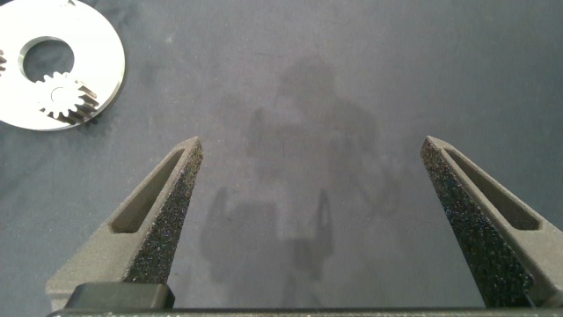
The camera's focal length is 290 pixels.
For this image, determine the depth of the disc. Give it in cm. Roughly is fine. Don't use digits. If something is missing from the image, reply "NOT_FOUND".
Twenty-eight centimetres.

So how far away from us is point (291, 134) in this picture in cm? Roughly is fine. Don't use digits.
Thirty centimetres.

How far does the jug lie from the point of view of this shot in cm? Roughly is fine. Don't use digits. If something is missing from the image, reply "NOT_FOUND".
NOT_FOUND

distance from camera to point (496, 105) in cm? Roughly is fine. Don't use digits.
Thirty-three centimetres.

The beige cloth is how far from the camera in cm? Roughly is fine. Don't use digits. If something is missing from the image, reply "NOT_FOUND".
NOT_FOUND

